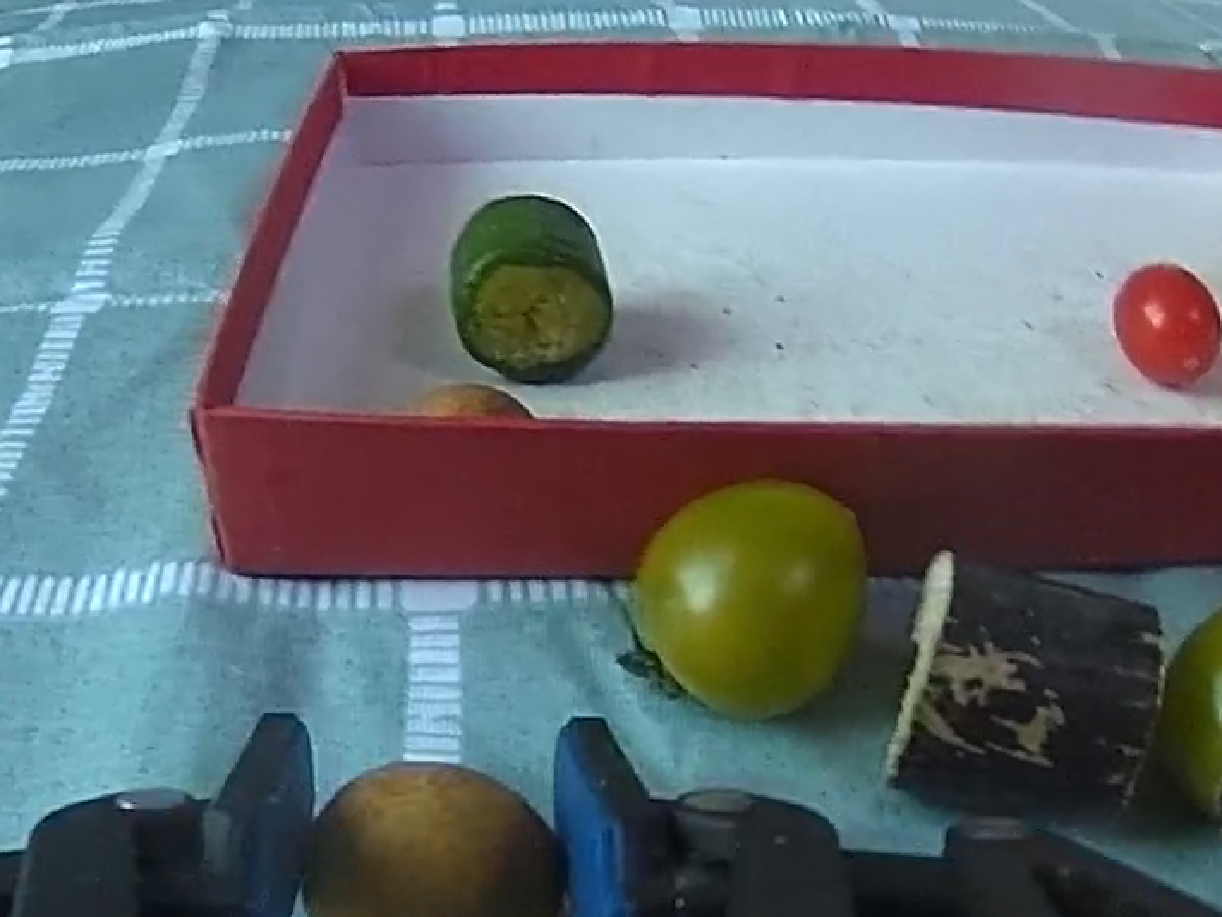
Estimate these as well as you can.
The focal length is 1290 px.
**Question:** If the picture were mirrored top-to-bottom, would the brown round fruit at <429, 876> then sit nearer the bottom edge than the green cut fruit at <534, 309>?
**Answer:** no

**Question:** Suppose the green cut fruit at <534, 309> and the brown round fruit at <429, 876> were aligned directly in front of the lens, one behind the other. Which would hide the other, the green cut fruit at <534, 309> or the brown round fruit at <429, 876>?
**Answer:** the brown round fruit

